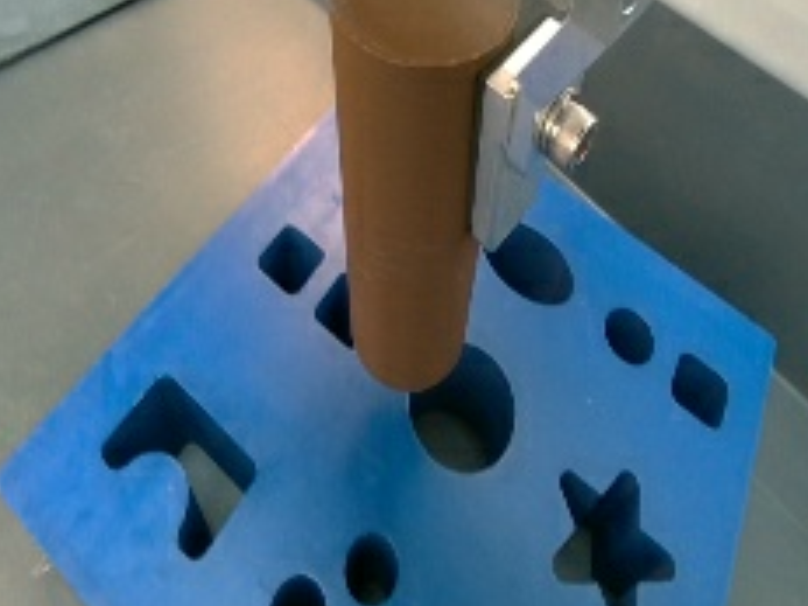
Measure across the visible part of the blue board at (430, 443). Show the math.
Physical size ≈ 26.0 cm
Opposite edges: (84, 376), (744, 504)
Size in the image = sqrt((744 - 84)^2 + (504 - 376)^2) = 672 px
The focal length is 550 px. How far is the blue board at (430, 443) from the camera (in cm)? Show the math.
Distance from the camera = focal length * physical size / size in the image = 550 * 26.0 / 672 = 21.3 cm
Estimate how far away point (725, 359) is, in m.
0.244
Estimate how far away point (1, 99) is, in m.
0.336
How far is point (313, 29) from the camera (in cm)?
39.9
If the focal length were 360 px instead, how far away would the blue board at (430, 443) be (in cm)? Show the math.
Distance from the camera = focal length * physical size / size in the image = 360 * 26.0 / 672 = 13.9 cm
